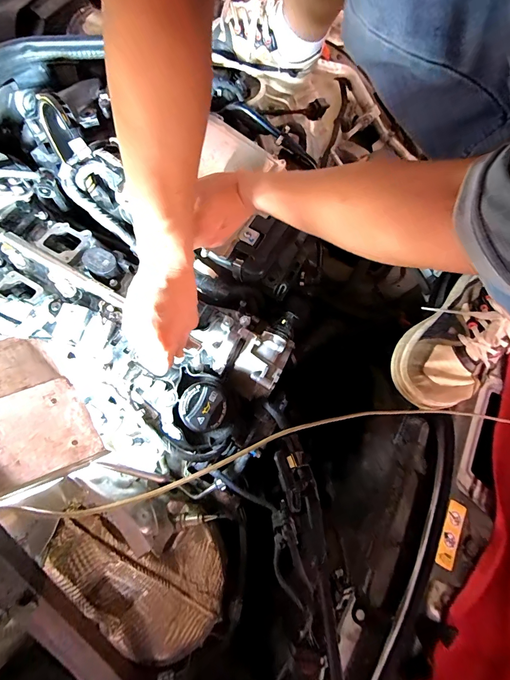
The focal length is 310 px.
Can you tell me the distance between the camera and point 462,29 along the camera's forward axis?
21.2 centimetres

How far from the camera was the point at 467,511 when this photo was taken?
0.49 m

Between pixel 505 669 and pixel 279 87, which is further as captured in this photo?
pixel 279 87

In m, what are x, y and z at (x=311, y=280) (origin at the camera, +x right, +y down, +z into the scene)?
(0.102, -0.123, 0.581)

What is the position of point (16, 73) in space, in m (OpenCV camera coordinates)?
(-0.379, -0.425, 0.405)

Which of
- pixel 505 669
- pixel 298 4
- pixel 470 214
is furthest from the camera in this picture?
pixel 505 669

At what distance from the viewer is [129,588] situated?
0.38m

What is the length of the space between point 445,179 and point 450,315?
29.7 cm

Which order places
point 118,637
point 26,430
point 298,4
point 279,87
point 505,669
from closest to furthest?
point 26,430 < point 298,4 < point 118,637 < point 505,669 < point 279,87

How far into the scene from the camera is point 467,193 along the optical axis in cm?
18.2

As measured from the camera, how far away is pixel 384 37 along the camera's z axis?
21.4 centimetres

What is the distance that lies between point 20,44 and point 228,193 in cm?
41.6

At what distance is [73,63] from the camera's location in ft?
1.40

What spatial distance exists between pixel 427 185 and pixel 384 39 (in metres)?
0.13

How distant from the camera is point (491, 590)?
481 millimetres

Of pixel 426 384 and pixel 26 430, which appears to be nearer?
pixel 26 430

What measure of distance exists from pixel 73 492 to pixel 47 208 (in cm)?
43.0

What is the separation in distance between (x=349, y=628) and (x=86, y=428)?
1.320ft

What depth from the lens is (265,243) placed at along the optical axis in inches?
17.29

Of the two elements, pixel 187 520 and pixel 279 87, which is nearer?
pixel 187 520

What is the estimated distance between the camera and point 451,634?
1.475 ft

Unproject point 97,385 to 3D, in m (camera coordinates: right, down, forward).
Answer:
(-0.191, 0.047, 0.367)

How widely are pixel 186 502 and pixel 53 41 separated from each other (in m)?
0.71
